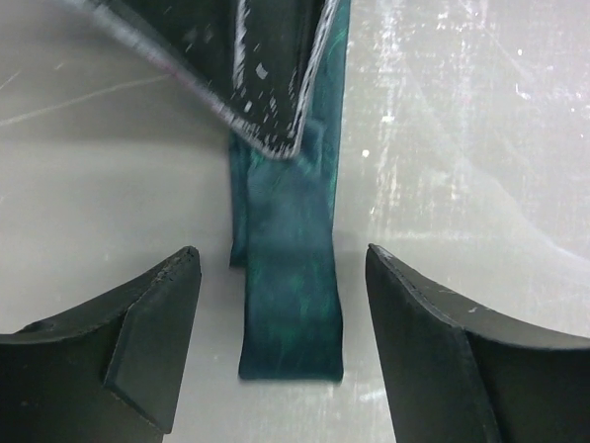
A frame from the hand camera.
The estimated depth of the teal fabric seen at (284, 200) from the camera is 14.2 centimetres.
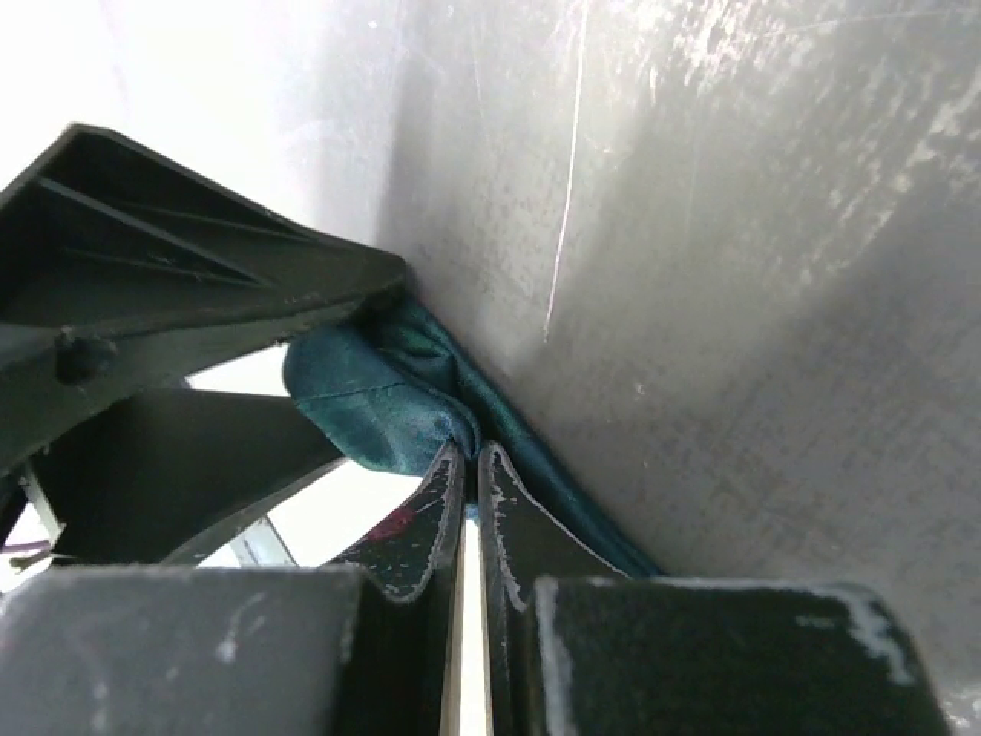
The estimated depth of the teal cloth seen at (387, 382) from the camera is 14.4 centimetres.
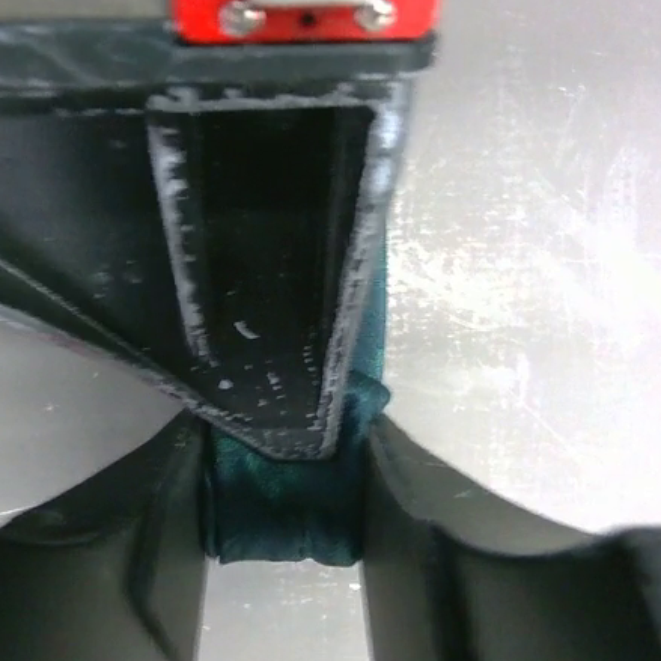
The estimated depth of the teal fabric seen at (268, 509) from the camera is 12.7 centimetres.
